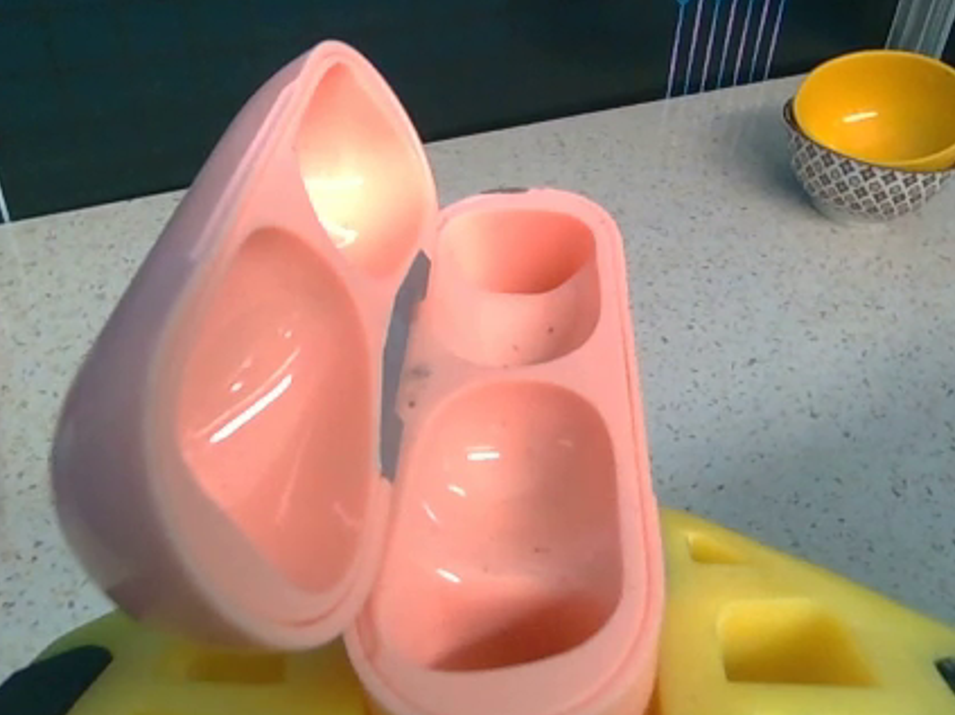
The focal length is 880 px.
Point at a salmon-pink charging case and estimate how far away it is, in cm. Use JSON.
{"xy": [459, 526], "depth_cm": 6.5}
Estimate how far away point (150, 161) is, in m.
0.554
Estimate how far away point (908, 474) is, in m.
0.406
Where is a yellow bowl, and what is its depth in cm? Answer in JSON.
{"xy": [892, 109], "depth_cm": 59.5}
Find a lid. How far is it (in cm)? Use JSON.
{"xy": [224, 488], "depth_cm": 5.3}
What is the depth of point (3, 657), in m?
0.308
